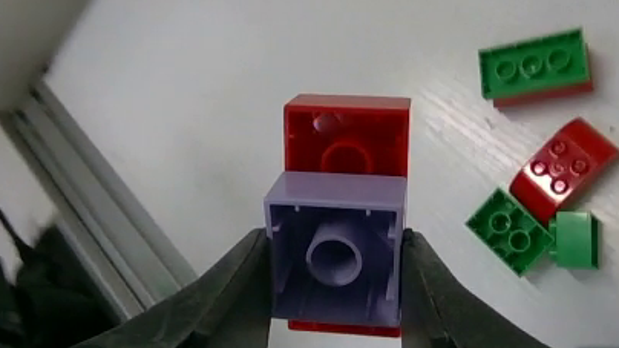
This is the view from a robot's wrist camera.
### If the green brick @ 504,226 drifted to the left in the image, would it gain clearance from the purple brick @ 334,224?
no

### If the purple brick @ 334,224 were pulled directly toward the green brick @ 504,226, would it move to the left or right in the image?
right

